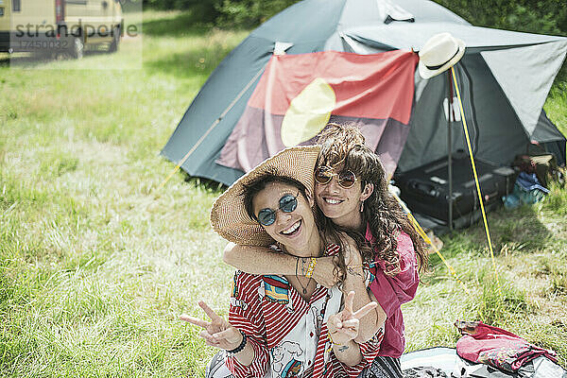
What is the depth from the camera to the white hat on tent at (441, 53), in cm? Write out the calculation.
Opposite edges: (418, 73), (463, 41)
True size parallel to the image plane ≈ 30.5 cm
Apparent size = √((463 − 418)² + (73 − 41)²) = 55 px
Focal length ≈ 510 px
Distance from the camera = focal length × true size ÷ apparent size = 510 × 30.5 ÷ 55 = 282.8 cm
